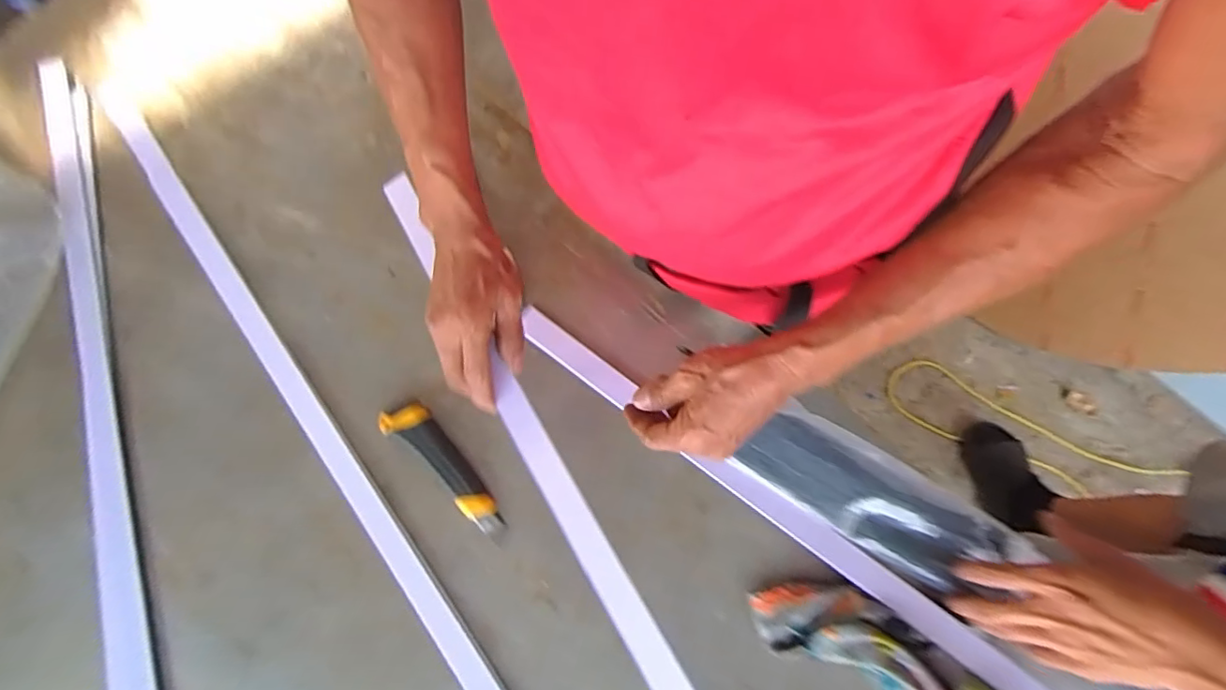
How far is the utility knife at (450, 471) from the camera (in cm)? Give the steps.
Edges: (385, 410), (503, 530)
True size parallel to the image plane ~ 16.0 cm
Apparent size = sqrt((503 - 385)**2 + (530 - 410)**2) = 168 px
Focal length ~ 560 px
Distance from the camera = focal length * true size / apparent size = 560 * 16.0 / 168 = 53.3 cm
